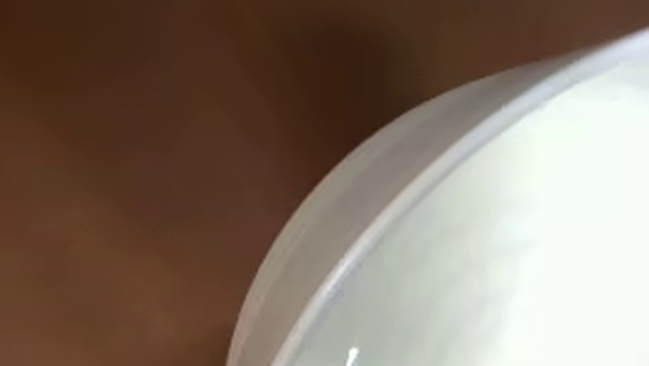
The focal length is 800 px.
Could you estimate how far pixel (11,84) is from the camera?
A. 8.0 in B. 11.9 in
B
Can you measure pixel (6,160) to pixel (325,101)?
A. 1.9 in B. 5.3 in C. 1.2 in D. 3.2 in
B
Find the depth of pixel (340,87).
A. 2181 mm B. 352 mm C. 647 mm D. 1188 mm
B
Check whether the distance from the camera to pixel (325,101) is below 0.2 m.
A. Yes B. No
B
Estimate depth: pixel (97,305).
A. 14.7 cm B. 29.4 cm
B
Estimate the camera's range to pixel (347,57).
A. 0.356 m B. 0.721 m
A
